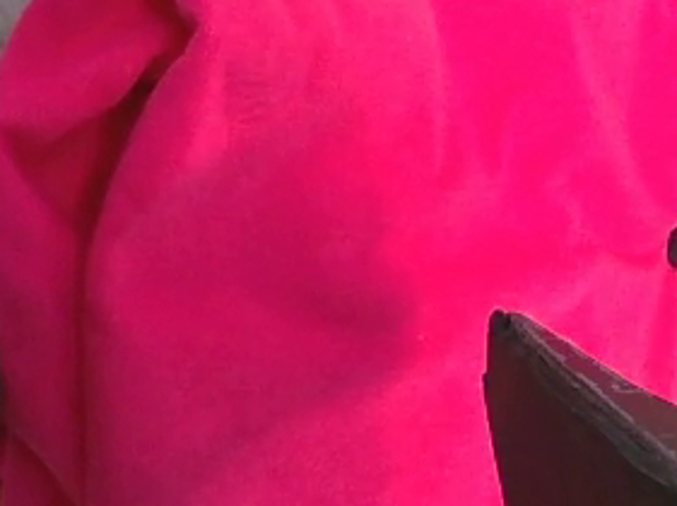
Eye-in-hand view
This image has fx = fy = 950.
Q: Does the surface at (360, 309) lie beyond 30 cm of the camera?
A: no
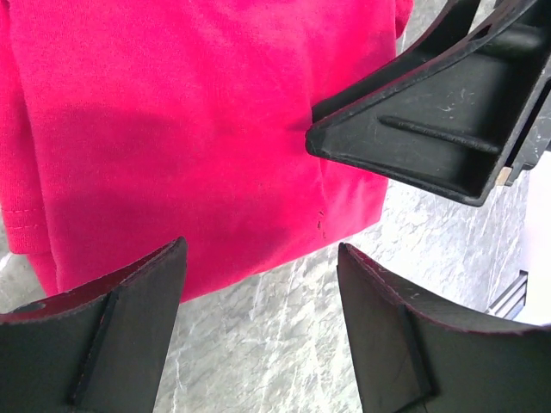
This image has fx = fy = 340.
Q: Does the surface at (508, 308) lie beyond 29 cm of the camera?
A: yes
